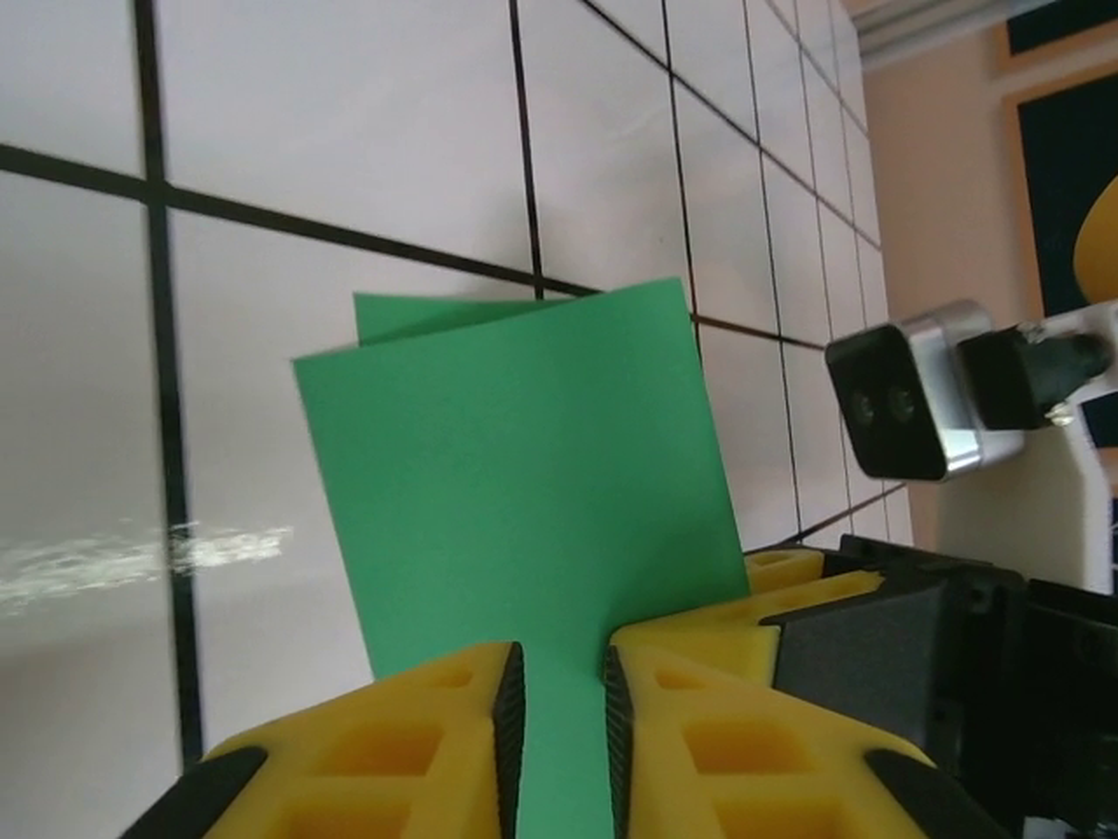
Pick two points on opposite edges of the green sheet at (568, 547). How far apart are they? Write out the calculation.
Physical size ~ 8.7 cm
Opposite edges: (354, 595), (731, 512)
Size in pixels = sqrt((731 - 354)**2 + (595 - 512)**2) = 386 px
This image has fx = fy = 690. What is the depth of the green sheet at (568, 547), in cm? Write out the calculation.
Distance = focal length * physical size / size in pixels = 690 * 8.7 / 386 = 15.6 cm
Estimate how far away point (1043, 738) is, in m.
0.138
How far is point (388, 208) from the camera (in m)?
0.149
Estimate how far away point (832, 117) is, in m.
0.493
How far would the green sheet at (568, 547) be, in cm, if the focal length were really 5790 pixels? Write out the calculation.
Distance = focal length * physical size / size in pixels = 5790 * 8.7 / 386 = 130.5 cm
